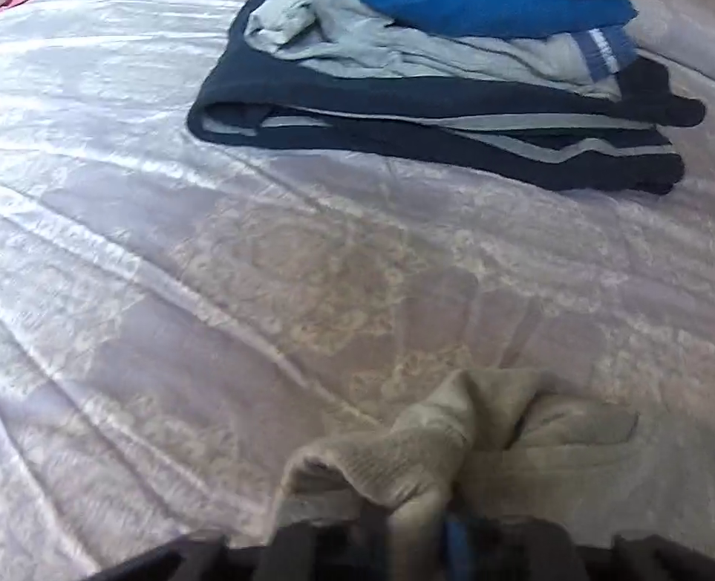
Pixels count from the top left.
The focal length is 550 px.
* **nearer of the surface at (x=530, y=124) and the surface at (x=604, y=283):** the surface at (x=604, y=283)
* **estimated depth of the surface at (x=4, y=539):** 13.8 centimetres
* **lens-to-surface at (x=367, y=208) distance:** 27.4 centimetres
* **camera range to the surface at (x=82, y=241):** 23.5 centimetres
